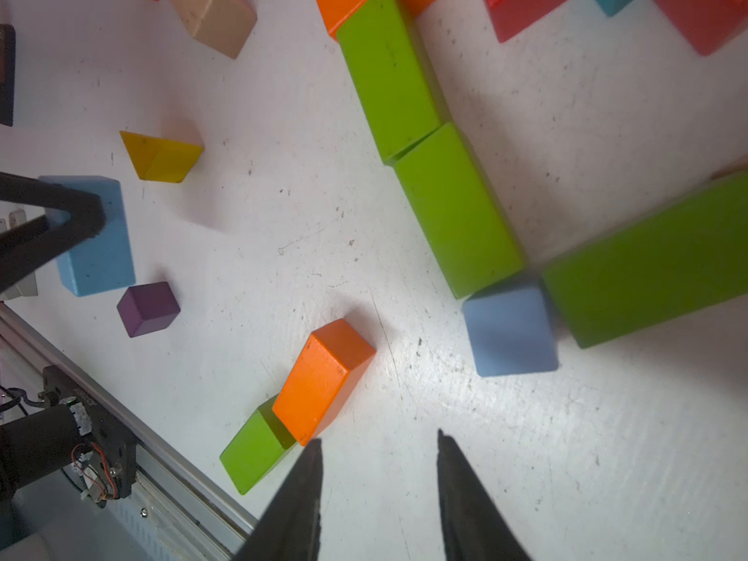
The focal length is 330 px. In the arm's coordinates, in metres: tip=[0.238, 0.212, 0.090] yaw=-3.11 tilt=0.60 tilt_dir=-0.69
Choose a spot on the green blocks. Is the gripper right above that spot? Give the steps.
Green blocks: at (457, 207)
Spot straight below the gripper: (460, 363)
Offset right in the picture ≈ 0.005 m
Offset up in the picture ≈ 0.071 m
Picture right, in the arm's axes = (cos(yaw), sin(yaw)) = (cos(-3.11), sin(-3.11)) = (-1.000, -0.032)
Picture up, in the arm's axes = (-sin(yaw), cos(yaw)) = (0.032, -1.000)
Move = offset right × picture right + offset up × picture up = 0.005 × (-1.000, -0.032) + 0.071 × (0.032, -1.000) = (-0.003, -0.071) m
Goal = tip + move = (0.238, 0.212) + (-0.003, -0.071) = (0.235, 0.141) m
Distance to move = √((-0.003)² + (-0.071)²) = 0.071 m
Lined up (within 0.02 m)? 0.071 ≥ 0.02, so no
